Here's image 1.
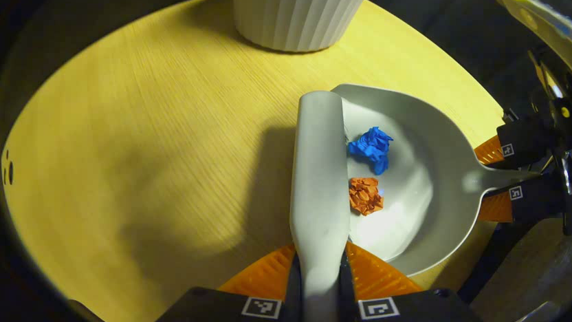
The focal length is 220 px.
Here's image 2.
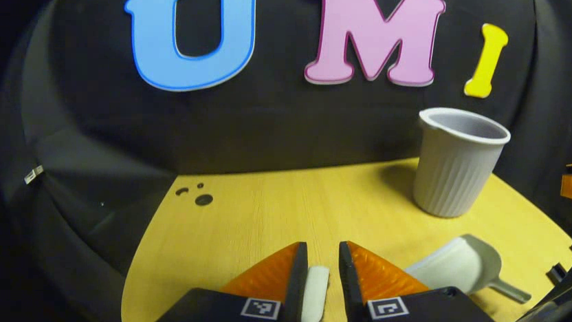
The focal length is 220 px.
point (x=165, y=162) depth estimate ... 0.56 meters
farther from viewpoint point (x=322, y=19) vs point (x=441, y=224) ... point (x=441, y=224)
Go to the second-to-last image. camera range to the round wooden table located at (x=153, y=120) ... 0.21 meters
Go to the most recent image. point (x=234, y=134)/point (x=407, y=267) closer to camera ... point (x=407, y=267)
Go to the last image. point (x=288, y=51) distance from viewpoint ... 0.40 meters
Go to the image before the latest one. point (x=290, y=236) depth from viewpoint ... 0.20 meters
